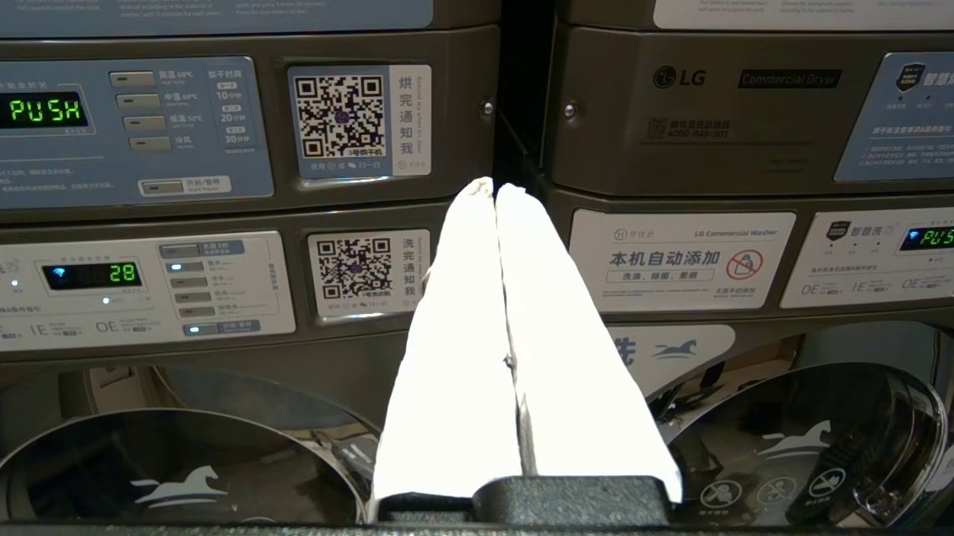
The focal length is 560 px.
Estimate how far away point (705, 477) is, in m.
0.682
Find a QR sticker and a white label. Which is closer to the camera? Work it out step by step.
QR sticker: at (339, 100), depth ≈ 39.8 cm
White label: at (674, 262), depth ≈ 49.2 cm
Compare the depths: 39.8 < 49.2
Closer: QR sticker
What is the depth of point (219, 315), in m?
0.473
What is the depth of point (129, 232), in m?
0.426
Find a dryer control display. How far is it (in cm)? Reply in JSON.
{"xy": [55, 296], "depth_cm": 45.5}
